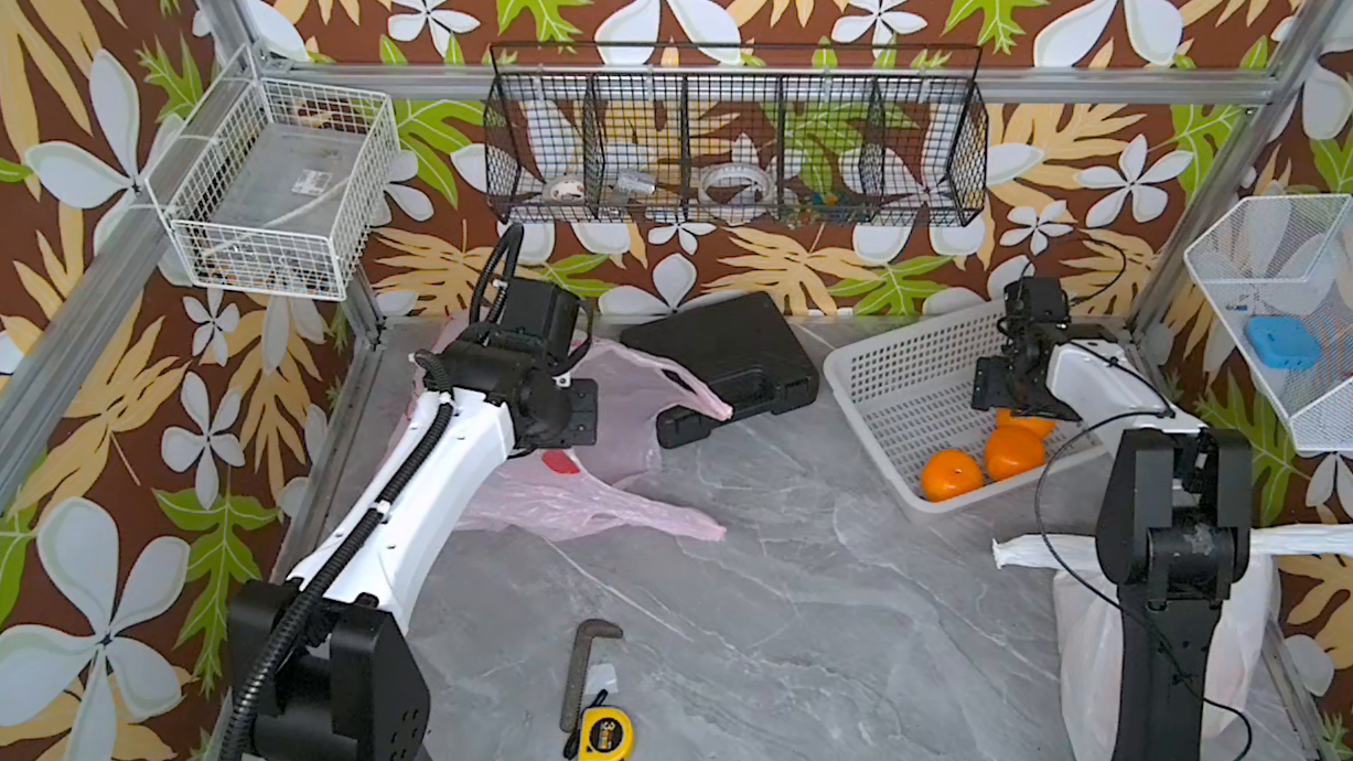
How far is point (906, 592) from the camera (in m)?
0.96
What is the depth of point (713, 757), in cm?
84.0
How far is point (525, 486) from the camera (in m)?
0.85
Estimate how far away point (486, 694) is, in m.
0.88
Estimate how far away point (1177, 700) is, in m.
0.64
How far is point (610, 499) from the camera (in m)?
0.85
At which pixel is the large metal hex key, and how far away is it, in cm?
(587, 631), 91.5 cm
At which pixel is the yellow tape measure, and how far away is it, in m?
(607, 740), 0.823 m
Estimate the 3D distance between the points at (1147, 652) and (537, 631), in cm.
62.2
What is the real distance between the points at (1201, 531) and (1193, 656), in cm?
10.3
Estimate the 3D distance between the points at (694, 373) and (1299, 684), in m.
0.79
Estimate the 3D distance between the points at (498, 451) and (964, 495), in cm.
56.7
